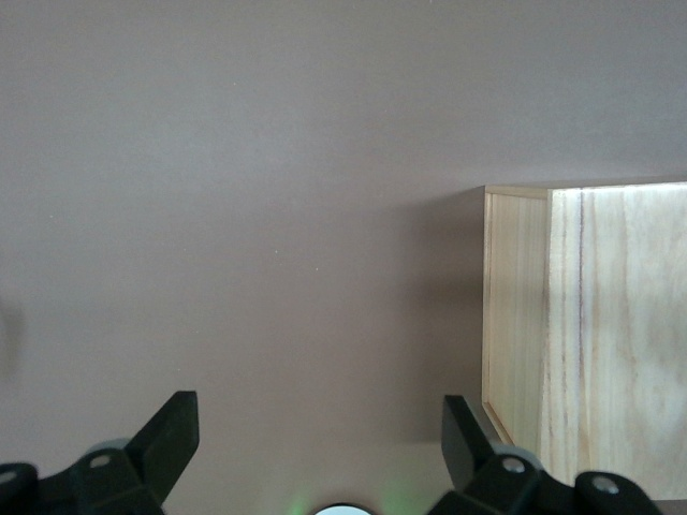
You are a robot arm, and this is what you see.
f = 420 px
> Between the point at (355, 42) and the point at (624, 484), what's the distance? Answer in millimetres.
580
> Between the point at (531, 377) and the point at (196, 107), what's the distance? Answer in millimetres.
554
> Between the point at (219, 46) and the point at (206, 190), what's the distance? Answer in millimetres.
198
> Compute the depth of the point at (219, 46) in camera coordinates. Answer in millimetres.
567
> The point at (196, 107) is how far from the camera? Answer in millimetres.
583
> Which one is closer up, the point at (531, 377) or the point at (355, 42)?
point at (531, 377)
> Report the depth value at the point at (206, 190). Answer in millimetres.
605
> Please report the distance between the lens and the point at (140, 398). Answer in millimetres.
670
